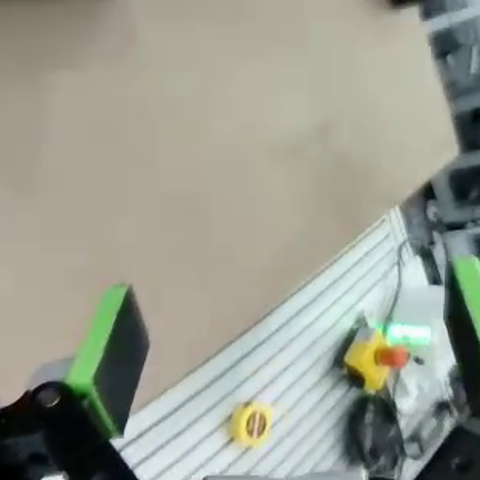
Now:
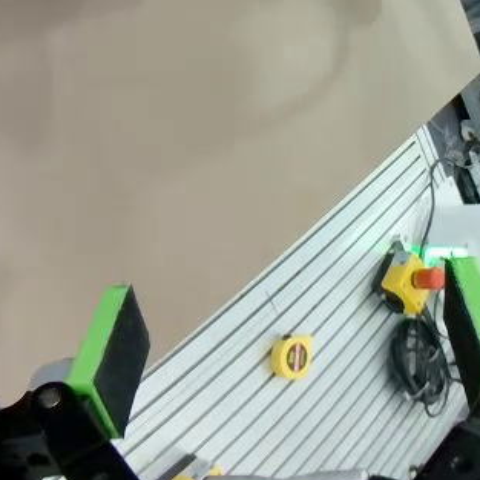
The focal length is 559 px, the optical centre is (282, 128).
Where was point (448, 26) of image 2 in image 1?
[427, 107]
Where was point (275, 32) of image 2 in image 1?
[263, 103]
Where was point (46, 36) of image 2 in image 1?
[45, 82]
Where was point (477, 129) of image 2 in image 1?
[443, 210]
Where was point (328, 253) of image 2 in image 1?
[294, 324]
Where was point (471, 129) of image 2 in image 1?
[436, 209]
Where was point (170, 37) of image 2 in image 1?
[164, 97]
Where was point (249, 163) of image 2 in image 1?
[228, 229]
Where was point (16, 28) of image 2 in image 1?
[16, 70]
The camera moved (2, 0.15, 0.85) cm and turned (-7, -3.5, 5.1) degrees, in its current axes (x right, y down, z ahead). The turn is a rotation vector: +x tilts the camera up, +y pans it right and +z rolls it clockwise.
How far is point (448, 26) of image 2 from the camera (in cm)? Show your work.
Same point in image 1: (427, 107)
Lens distortion: too large to triangulate
Estimated depth ≈ 95.8 cm
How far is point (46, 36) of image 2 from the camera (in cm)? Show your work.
Same point in image 1: (45, 82)
Lens distortion: too large to triangulate
Estimated depth ≈ 43.4 cm
